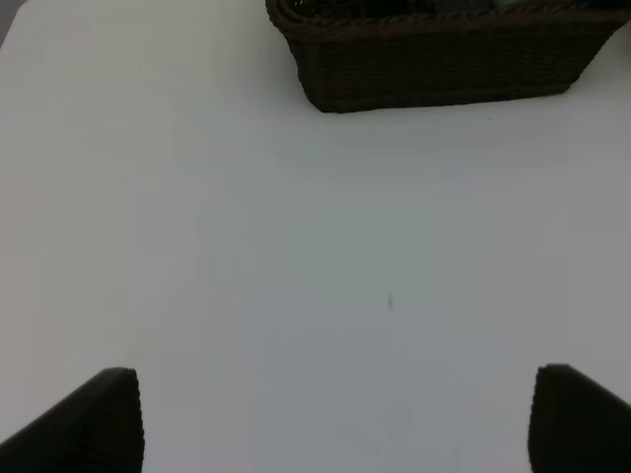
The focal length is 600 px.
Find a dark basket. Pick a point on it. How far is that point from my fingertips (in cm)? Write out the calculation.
Where the fingertips would meet: at (337, 385), depth: about 12.4 cm
Dark basket: at (434, 70), depth: about 48.2 cm
Forward = object depth - fingertip depth = 48.2 - 12.4 = 35.8 cm
Right of the fingertips: about 8.8 cm
Down from the fingertips: about -16.6 cm
Straight-line distance = sqrt(forward^2 + right^2 + down^2) = sqrt(35.8^2 + 8.8^2 + (-16.6)^2) = 40.4 cm
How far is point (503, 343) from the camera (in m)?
0.404
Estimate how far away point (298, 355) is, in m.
0.398
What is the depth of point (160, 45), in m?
0.574
